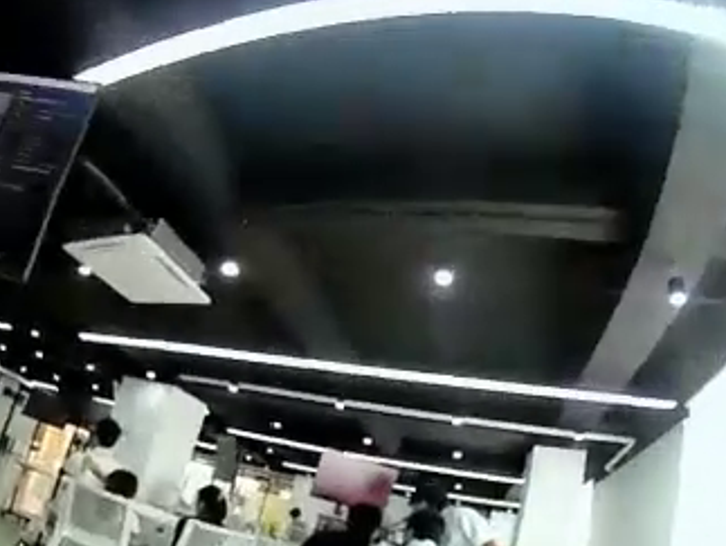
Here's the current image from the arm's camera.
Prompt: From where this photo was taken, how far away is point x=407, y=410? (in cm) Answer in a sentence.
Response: By my estimate, point x=407, y=410 is 551 centimetres from the camera.

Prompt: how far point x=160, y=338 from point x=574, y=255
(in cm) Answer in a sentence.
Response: The segment joining point x=160, y=338 and point x=574, y=255 has a length of 427 centimetres.

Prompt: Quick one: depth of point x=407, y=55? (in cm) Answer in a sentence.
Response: Point x=407, y=55 sits 217 centimetres from the camera.

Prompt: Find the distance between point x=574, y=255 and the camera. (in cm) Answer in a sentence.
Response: The camera is separated from point x=574, y=255 by 306 centimetres.

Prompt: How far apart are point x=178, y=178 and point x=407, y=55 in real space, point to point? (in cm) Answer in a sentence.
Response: Between point x=178, y=178 and point x=407, y=55, the distance is 179 centimetres.

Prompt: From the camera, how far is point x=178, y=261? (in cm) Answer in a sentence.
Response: Measured from the camera, point x=178, y=261 is 322 centimetres away.

